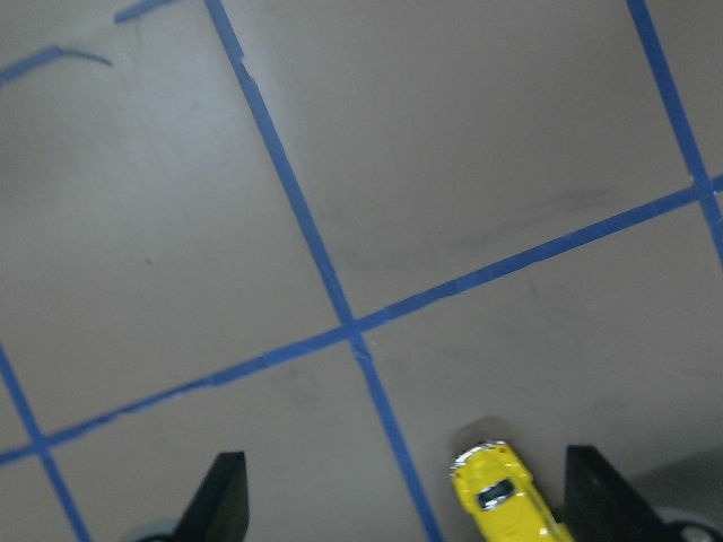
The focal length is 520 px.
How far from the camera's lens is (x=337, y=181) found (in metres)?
0.319

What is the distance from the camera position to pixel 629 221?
0.312 m

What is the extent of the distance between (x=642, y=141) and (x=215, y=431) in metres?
0.320

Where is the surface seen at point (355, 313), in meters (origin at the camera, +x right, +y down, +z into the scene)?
(-0.008, 0.029, 0.327)

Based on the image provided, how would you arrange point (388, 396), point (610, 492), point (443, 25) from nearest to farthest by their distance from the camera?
point (610, 492) < point (443, 25) < point (388, 396)

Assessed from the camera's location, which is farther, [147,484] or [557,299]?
[147,484]

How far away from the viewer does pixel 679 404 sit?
322 millimetres

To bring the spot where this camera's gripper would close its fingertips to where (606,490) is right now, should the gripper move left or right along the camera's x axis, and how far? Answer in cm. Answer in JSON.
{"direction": "right", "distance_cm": 4.4}

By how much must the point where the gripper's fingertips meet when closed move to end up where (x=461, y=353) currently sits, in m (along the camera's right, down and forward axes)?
(0.047, -0.006, 0.167)

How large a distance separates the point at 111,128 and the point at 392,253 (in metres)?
0.191

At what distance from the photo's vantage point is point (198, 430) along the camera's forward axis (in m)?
0.341

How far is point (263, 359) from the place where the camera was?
1.096ft

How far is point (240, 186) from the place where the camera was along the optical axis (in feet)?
1.060

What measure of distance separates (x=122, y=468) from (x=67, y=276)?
132 millimetres

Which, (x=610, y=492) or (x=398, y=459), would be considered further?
(x=398, y=459)

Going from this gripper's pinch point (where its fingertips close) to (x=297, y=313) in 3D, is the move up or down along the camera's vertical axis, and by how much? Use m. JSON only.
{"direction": "up", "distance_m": 0.031}

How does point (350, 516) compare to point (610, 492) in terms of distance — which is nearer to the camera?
point (610, 492)

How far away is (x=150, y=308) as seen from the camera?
335 mm

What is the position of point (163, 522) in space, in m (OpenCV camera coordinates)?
(-0.138, 0.171, 0.350)

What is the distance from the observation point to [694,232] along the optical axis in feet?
1.018

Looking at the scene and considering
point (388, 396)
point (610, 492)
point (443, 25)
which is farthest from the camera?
point (388, 396)

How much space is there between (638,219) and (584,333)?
76 millimetres

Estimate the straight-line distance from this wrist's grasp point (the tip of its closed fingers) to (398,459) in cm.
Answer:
18.7

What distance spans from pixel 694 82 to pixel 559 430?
22.3 centimetres

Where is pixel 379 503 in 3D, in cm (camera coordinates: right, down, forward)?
(0.7, 15.3, 34.0)

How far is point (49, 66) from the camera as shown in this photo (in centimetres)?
32.2

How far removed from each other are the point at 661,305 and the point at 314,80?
25.0cm
